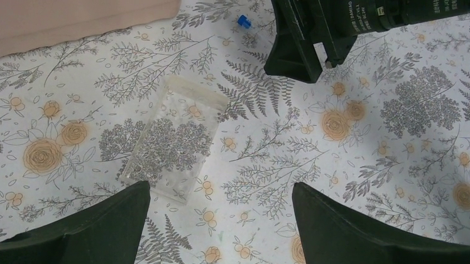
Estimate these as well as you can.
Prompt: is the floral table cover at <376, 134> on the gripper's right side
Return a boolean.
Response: true

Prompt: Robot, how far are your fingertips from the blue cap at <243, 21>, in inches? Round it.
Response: 12

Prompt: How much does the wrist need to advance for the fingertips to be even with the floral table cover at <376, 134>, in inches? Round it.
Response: 7

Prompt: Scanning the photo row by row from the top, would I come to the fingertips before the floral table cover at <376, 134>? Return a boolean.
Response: false

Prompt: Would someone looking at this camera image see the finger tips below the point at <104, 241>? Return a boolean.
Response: false

